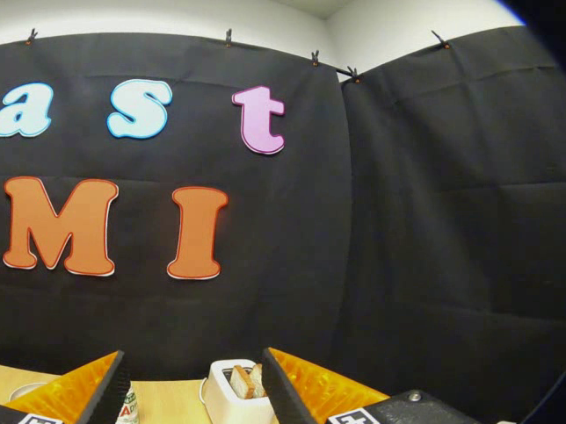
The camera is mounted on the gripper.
How far back from the lens is the white toaster at 236,400?
A: 42.3 cm
B: 21.0 cm
C: 10.4 cm
A
Does the spot at 235,118 sit beyond the 40 cm mark from the camera?
A: Yes
B: No
A
Give me the range from the camera to the spot at 263,111.
A: 90.2 cm
B: 47.8 cm
A
Does the spot at 271,420 or the spot at 32,328 sit farther from the camera?
A: the spot at 271,420
B: the spot at 32,328
B
